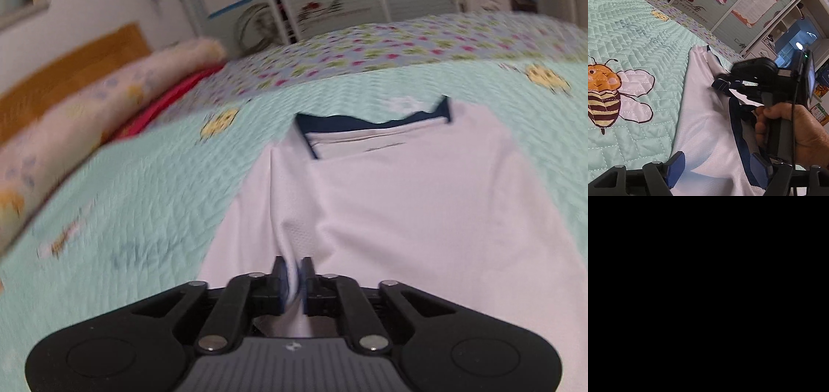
Q1. Which has the larger depth value, the surface at (825, 1) or the bed at (605, 27)?
A1. the surface at (825, 1)

Q2. Tell me the distance from the viewpoint to the surface at (618, 15). Roughly is fine.
A2. 31 cm

Q3. Is the surface at (719, 132) in excess of 47 cm from the lens? (Y/N)
A3. N

Q4. Tell me if the surface at (826, 35) is nearer to the camera than 100 cm. (Y/N)
A4. N

Q5. Which is the closer of the two, the surface at (731, 13) or the surface at (808, 90)?
A5. the surface at (808, 90)

Q6. What's the distance to the surface at (597, 6) from the camera position? Roughly is fine.
A6. 27 cm

